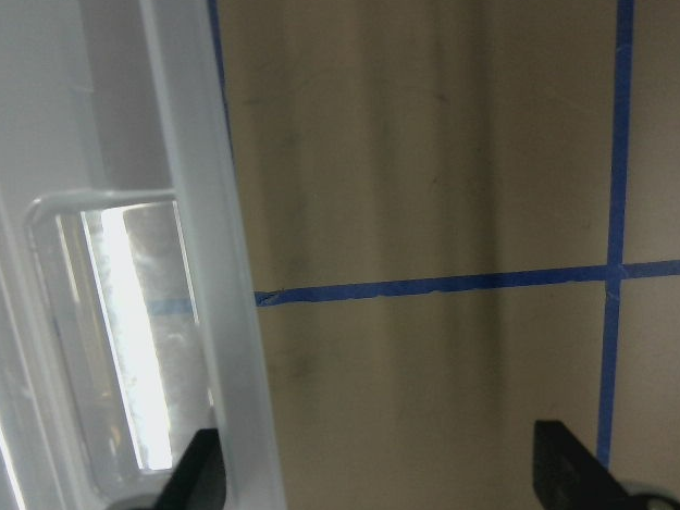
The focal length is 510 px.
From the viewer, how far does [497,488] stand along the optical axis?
35.8 centimetres

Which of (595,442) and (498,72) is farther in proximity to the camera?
(595,442)

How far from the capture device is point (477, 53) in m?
0.29

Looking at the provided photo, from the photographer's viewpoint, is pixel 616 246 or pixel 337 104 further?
pixel 616 246

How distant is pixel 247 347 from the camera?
0.14 m

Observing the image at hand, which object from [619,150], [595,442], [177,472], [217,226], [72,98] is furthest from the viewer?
[595,442]

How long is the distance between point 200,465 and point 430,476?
27.2 cm

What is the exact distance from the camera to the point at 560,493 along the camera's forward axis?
0.13m

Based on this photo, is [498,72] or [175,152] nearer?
[175,152]

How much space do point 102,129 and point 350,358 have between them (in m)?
0.20

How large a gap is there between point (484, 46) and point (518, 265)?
134 millimetres

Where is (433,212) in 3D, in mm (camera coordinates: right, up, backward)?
(58, 26, -312)

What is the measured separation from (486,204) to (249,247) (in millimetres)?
149

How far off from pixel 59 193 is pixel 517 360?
0.30 metres

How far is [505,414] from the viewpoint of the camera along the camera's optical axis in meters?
0.34

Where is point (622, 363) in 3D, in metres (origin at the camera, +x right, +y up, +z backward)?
(0.189, -0.073, -0.339)

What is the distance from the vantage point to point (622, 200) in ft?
1.03

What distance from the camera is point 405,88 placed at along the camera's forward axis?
295mm

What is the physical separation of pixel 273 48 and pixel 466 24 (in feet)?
0.36

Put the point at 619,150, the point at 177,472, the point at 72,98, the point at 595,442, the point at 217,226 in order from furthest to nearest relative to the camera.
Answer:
the point at 595,442, the point at 619,150, the point at 72,98, the point at 217,226, the point at 177,472

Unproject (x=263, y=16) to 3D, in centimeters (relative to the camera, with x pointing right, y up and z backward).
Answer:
(-4.3, 13.4, -28.4)

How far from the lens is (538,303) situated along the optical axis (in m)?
0.33

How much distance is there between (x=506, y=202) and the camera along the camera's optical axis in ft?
1.02
